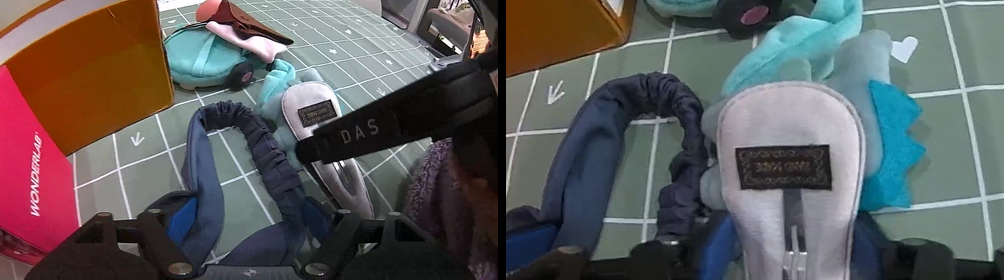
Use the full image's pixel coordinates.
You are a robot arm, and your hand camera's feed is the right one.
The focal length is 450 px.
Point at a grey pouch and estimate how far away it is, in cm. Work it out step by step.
Position in the image: (793, 167)
Edges: (726, 206), (857, 204)
Apparent span = √((857 − 726)² + (206 − 204)²) = 131 px
True span ≈ 4.1 cm
Distance from the camera = focal length × true span / apparent span = 450 × 4.1 / 131 = 14.1 cm
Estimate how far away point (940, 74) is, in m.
0.193
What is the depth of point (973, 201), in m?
0.165
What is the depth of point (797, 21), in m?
0.183
